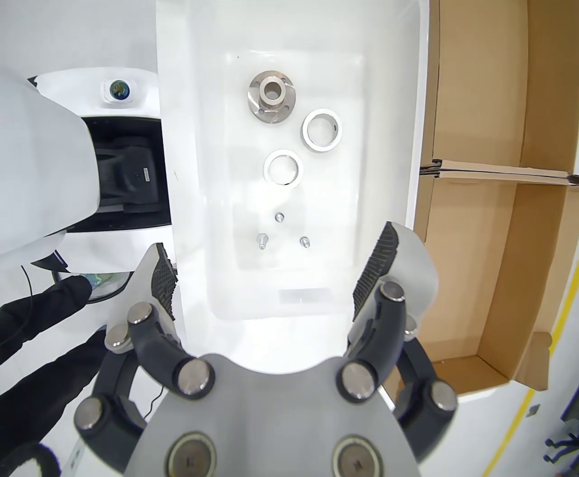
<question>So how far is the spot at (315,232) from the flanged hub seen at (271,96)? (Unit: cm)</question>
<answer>approximately 17.5 cm</answer>
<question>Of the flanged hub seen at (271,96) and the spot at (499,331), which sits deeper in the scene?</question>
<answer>the spot at (499,331)</answer>
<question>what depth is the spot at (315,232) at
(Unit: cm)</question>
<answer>approximately 29.7 cm</answer>
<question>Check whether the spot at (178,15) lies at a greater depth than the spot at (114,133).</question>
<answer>no</answer>
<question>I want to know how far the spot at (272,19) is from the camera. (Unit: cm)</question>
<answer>approximately 24.0 cm</answer>
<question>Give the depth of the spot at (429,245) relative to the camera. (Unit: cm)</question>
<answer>approximately 30.8 cm</answer>
